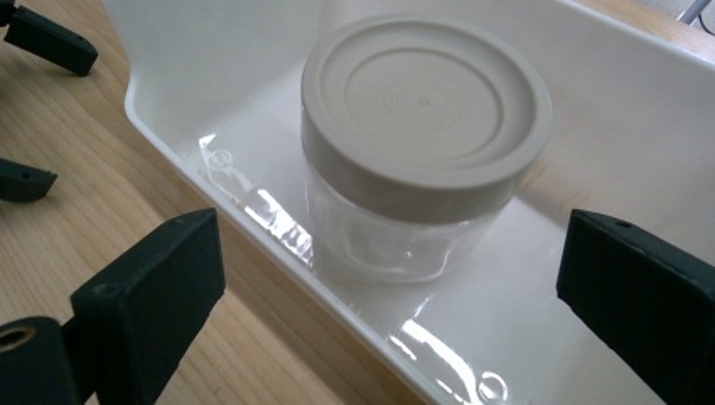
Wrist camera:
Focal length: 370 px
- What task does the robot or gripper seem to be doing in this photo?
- Picking up or placing a lidded jar
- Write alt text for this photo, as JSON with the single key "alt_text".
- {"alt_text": "A clear jar with a round grey lid sits in a glossy white tray on a wooden surface, with black gripper fingers on either side."}
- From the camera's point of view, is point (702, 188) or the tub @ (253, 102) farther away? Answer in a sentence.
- It's the tub @ (253, 102).
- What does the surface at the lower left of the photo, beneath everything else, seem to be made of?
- Wood, or a wood-effect material
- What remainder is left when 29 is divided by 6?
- Dividing 29 by 6 leaves a remainder of 5.
